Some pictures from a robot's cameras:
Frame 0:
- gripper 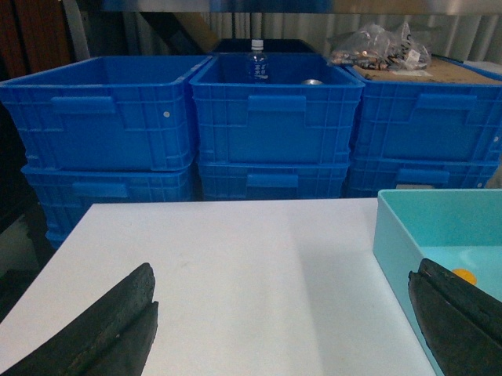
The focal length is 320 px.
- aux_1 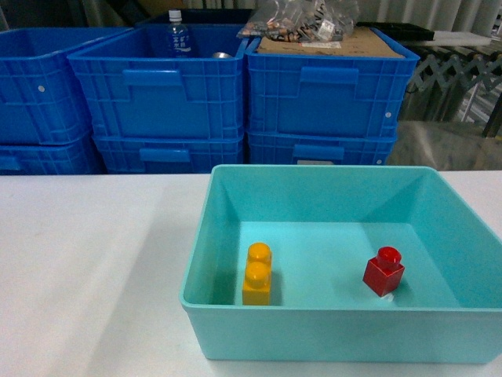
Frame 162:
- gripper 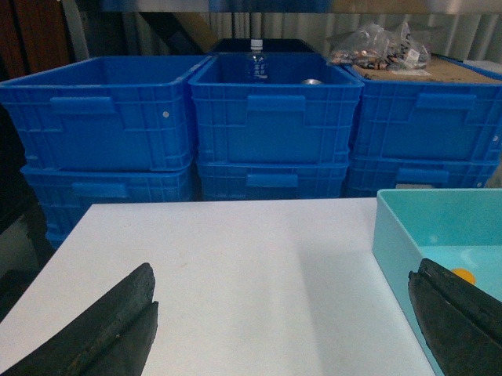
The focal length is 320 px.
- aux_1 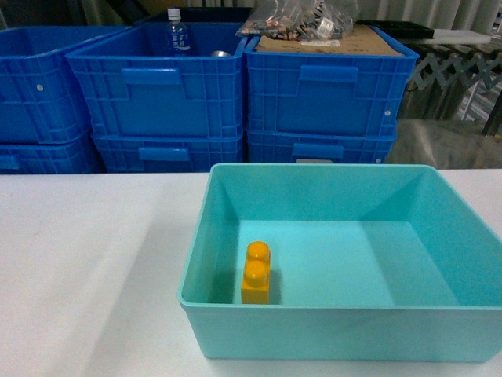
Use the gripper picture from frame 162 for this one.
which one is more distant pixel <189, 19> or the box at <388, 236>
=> pixel <189, 19>
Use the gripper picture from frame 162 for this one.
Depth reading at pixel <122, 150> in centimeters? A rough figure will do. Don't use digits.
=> fifty-seven centimetres
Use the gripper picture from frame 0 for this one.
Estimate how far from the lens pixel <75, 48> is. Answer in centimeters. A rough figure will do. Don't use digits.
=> eighty-one centimetres
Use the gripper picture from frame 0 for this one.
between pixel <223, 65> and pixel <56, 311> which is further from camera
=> pixel <223, 65>
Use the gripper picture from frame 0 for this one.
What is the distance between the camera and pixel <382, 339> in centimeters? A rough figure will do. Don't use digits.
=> thirty-five centimetres
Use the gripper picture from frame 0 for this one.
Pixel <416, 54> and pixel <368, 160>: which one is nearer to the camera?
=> pixel <368, 160>
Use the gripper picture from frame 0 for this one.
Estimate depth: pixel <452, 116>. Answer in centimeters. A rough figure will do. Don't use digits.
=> sixty-one centimetres
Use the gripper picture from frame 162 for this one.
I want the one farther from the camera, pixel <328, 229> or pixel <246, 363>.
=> pixel <328, 229>
